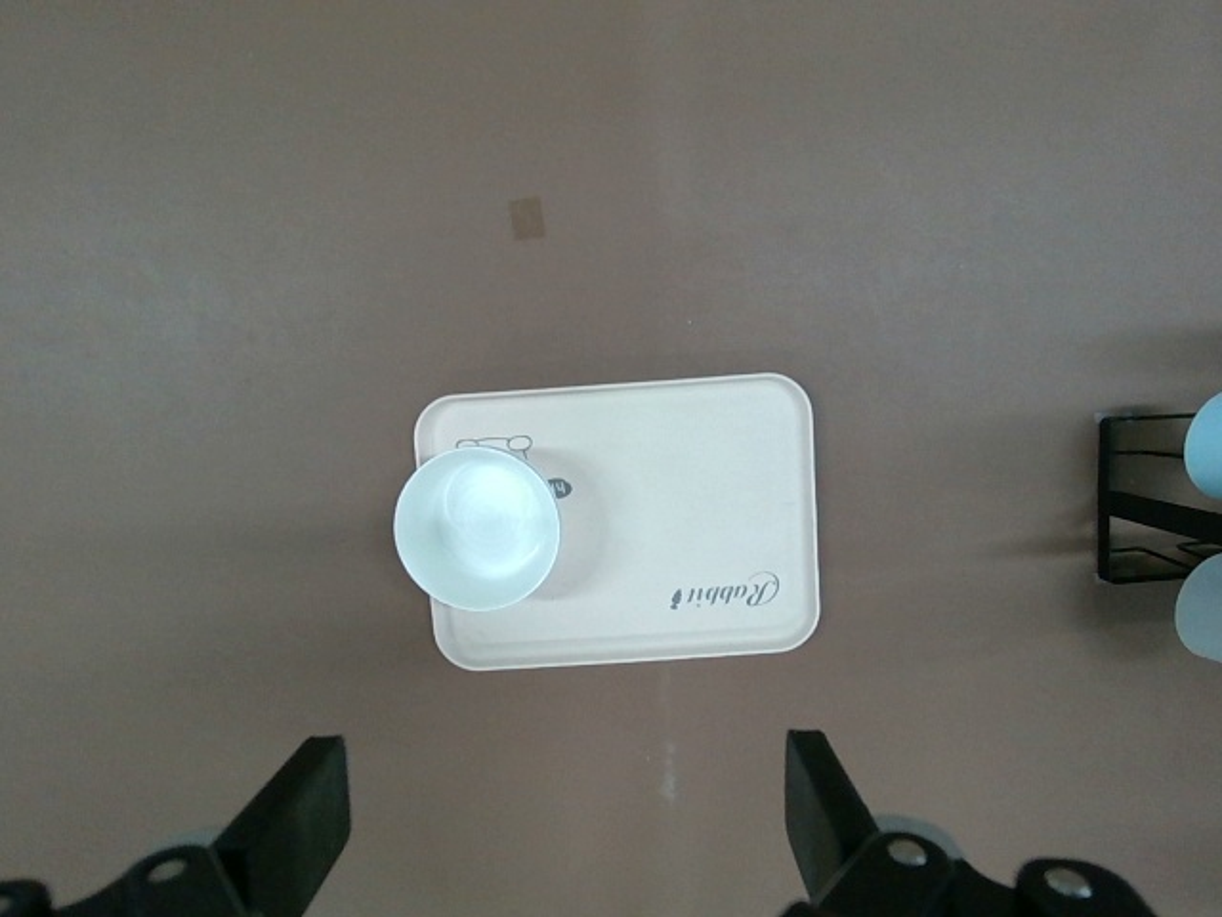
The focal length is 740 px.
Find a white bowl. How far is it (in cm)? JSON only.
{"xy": [478, 516], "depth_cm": 56.9}
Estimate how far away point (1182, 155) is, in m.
0.544
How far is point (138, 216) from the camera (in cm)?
56.2
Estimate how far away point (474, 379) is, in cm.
57.4
